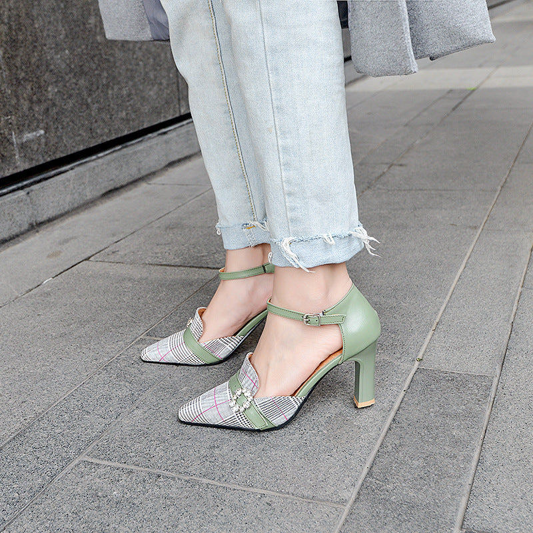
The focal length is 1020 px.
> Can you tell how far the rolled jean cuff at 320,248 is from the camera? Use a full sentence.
The rolled jean cuff at 320,248 sits 1.208 metres from the camera.
